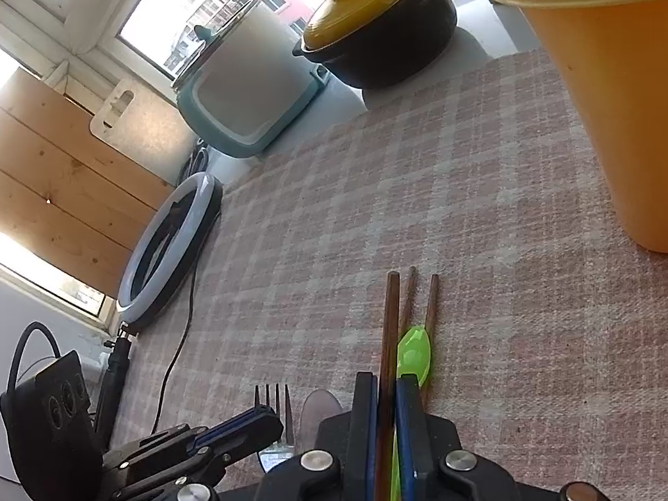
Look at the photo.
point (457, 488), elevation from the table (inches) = 3.7
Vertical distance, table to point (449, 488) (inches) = 3.7
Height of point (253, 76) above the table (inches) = 3.2
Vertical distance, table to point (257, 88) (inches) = 2.7
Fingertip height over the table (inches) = 2.6
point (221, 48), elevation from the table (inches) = 5.4
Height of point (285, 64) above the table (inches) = 2.4
